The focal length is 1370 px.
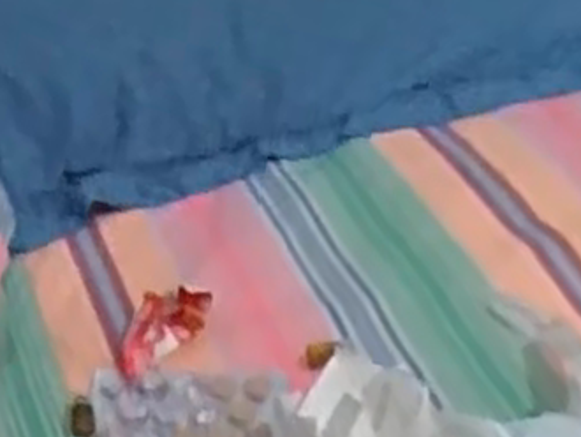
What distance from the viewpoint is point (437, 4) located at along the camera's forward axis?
1011 mm

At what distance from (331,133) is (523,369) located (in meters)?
0.259

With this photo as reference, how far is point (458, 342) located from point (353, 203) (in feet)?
0.494

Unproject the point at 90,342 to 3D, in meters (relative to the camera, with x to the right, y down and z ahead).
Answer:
(-0.117, 0.073, 0.800)

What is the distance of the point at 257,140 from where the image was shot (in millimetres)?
932

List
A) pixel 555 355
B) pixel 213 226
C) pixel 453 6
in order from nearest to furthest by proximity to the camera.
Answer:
1. pixel 555 355
2. pixel 213 226
3. pixel 453 6

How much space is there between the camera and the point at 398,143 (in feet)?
3.115

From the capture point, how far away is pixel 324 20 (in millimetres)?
971

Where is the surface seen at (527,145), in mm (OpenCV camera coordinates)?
(157, -49, 925)

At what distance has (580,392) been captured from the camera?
0.696 m

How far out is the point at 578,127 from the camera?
0.937 metres

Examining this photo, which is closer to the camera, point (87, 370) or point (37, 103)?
point (87, 370)

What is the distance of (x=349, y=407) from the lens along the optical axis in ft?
2.259

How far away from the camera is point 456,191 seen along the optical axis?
2.951 feet

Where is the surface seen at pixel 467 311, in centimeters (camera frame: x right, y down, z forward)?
(10.2, 5.4, 80.6)

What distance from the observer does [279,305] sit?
82.2cm

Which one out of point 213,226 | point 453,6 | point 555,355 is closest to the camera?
point 555,355

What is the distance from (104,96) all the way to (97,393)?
24.2cm

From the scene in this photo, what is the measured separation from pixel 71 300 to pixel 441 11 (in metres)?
0.364

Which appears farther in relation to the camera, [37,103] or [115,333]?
[37,103]

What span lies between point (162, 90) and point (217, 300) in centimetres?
17.7

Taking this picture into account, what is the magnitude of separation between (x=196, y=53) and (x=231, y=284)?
185 millimetres

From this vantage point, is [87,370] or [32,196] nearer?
[87,370]
